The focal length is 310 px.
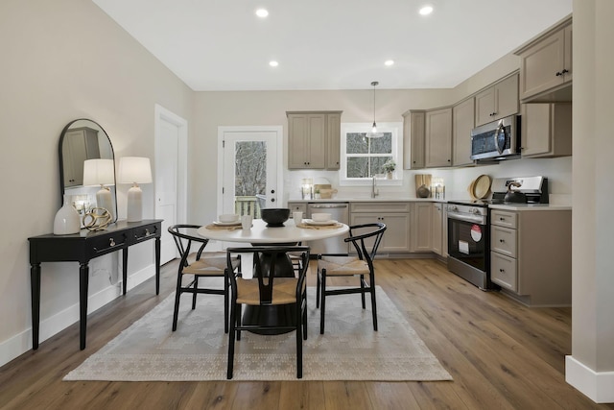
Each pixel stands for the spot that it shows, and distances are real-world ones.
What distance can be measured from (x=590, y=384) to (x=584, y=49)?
173 cm

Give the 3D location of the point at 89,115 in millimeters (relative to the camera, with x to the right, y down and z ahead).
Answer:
(-1891, -777, 2713)

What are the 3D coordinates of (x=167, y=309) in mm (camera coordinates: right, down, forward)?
(-1224, 917, 2732)

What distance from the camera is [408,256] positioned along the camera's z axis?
4805mm

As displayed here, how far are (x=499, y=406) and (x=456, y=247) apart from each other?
2.55m

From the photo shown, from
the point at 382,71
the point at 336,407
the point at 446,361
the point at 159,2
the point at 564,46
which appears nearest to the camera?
the point at 336,407

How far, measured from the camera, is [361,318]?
255 cm

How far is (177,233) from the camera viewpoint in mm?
2312

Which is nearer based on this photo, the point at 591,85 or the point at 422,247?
the point at 591,85

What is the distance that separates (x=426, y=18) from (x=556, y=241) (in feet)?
8.03

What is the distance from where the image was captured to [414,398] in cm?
159

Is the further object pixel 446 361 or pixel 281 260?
pixel 281 260

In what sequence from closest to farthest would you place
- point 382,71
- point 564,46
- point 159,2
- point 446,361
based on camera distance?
point 446,361 → point 564,46 → point 159,2 → point 382,71

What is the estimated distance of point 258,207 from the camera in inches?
206

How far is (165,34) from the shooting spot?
3363mm

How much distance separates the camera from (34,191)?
2141mm

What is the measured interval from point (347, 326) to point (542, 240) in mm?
1999

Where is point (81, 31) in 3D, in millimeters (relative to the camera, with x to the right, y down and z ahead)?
(-1889, -1452, 2605)

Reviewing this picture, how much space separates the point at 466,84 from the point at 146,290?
5.20 metres

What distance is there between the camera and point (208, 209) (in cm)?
518

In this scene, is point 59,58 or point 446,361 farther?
point 59,58

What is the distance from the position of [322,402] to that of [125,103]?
3317mm

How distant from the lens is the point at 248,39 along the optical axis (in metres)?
3.48
